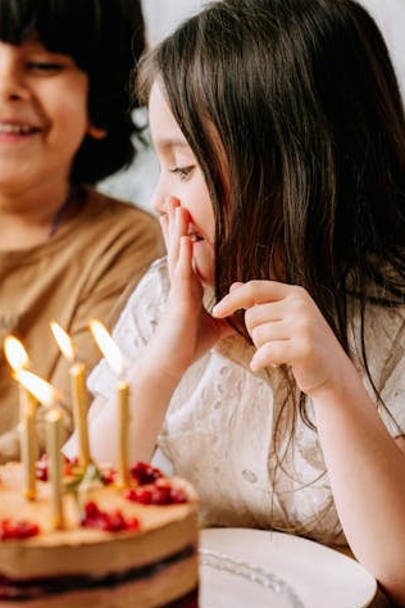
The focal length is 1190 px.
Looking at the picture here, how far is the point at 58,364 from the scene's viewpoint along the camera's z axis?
7.12 ft

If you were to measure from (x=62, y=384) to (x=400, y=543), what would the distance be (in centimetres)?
100

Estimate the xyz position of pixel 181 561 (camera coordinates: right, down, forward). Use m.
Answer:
(-0.02, 0.19, 0.86)

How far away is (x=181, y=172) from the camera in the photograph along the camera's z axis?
4.68ft

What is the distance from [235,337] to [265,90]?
35cm

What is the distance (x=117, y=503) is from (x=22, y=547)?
108 mm

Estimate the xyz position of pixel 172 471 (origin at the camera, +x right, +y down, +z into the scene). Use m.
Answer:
(-0.04, 0.24, 1.73)

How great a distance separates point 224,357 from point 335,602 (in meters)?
0.54

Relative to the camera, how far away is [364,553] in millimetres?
1230

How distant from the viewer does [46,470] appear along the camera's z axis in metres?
0.97

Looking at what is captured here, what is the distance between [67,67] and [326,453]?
44.8 inches

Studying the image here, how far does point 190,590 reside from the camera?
88 centimetres

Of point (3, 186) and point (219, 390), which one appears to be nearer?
point (219, 390)

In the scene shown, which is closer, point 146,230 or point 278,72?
point 278,72

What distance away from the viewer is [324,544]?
1.45 m

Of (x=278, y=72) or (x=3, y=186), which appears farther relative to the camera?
(x=3, y=186)

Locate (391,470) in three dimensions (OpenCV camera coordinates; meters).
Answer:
(0.20, 0.17, 1.23)

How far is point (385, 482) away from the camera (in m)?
1.22

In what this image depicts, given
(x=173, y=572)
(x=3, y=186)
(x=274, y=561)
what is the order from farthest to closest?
(x=3, y=186) > (x=274, y=561) > (x=173, y=572)

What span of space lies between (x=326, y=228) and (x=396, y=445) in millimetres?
302

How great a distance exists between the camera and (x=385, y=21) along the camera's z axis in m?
2.74

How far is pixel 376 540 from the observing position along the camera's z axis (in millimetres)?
1222

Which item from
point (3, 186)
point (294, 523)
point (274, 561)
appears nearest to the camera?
point (274, 561)
